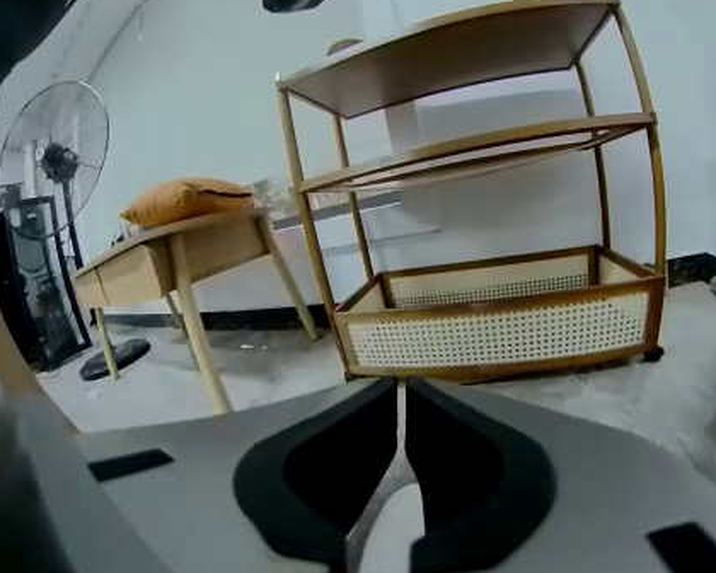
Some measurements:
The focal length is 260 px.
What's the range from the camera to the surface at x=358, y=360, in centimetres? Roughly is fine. About 55 cm
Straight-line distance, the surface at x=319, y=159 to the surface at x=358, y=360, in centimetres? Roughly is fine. About 78 cm
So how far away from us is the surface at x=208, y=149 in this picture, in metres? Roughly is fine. About 1.15 m
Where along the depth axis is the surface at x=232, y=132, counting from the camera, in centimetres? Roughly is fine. About 106 cm
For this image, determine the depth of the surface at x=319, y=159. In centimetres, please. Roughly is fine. About 96 cm
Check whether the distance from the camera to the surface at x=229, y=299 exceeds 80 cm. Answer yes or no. Yes
